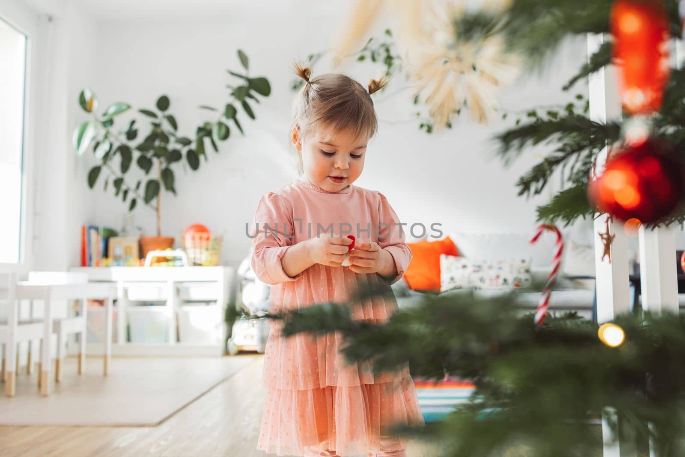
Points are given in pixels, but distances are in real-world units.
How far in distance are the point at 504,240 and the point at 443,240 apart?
437 millimetres

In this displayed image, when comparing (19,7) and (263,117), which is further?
(263,117)

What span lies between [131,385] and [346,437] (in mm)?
1933

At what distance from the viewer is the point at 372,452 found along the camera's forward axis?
3.49 ft

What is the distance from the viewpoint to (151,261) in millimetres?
3877

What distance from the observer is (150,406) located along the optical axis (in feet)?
7.01

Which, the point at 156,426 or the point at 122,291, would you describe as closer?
the point at 156,426

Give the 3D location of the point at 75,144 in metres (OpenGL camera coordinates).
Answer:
(-1.81, 0.57, -3.74)

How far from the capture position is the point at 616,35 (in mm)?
236

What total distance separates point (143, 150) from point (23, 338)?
1761 millimetres

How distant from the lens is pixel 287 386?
1.02 metres

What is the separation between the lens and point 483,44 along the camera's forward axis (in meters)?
0.24

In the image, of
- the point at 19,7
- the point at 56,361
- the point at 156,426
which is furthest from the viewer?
the point at 19,7

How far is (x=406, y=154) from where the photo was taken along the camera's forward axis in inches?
168

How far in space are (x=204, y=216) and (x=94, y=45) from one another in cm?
161

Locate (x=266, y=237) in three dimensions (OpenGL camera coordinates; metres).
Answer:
(-0.15, -0.02, -1.08)

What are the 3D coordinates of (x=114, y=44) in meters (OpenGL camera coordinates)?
(-1.83, 1.47, -4.41)

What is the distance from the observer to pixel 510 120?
158 inches

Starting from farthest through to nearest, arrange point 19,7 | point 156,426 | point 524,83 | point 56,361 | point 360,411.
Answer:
1. point 19,7
2. point 56,361
3. point 156,426
4. point 360,411
5. point 524,83

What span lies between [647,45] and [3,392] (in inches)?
114

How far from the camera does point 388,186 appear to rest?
168 inches

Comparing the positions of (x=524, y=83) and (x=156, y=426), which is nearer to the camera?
(x=524, y=83)

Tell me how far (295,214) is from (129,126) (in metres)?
3.27
